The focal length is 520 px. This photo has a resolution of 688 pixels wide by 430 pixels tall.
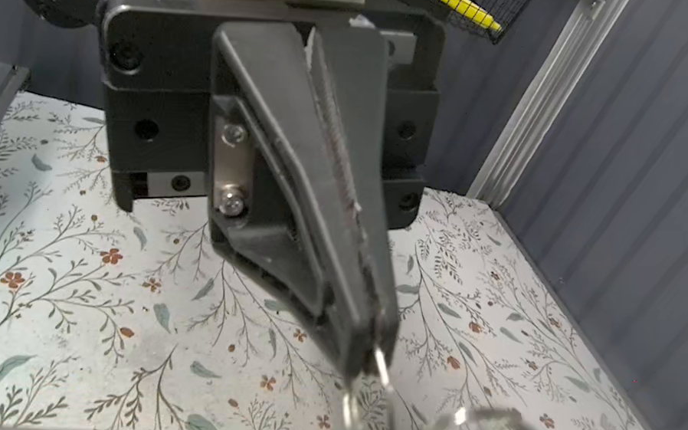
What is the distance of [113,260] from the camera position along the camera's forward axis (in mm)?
478

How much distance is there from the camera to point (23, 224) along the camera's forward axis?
1.542 ft

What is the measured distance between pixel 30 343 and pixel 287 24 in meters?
0.361

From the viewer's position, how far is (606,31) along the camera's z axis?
0.764 meters

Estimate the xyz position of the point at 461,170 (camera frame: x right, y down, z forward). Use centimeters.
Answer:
(20.6, -7.6, 90.0)

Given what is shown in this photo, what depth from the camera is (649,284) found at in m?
0.658

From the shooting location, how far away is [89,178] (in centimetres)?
54.7

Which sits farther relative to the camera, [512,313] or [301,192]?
[512,313]

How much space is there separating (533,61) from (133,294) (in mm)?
670

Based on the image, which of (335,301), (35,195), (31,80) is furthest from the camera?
(31,80)

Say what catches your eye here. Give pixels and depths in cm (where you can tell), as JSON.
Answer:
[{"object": "floral table", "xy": [50, 300], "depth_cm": 42.3}, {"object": "keyring", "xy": [383, 365]}]

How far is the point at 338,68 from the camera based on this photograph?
12.7 centimetres

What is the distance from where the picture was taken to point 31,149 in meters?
0.545

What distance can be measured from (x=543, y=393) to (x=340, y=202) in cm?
54.6

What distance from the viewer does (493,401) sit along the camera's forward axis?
533 millimetres

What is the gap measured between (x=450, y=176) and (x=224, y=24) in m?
0.804

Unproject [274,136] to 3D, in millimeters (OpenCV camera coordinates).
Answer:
(-15, -17, 114)

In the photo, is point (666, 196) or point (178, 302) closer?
point (178, 302)
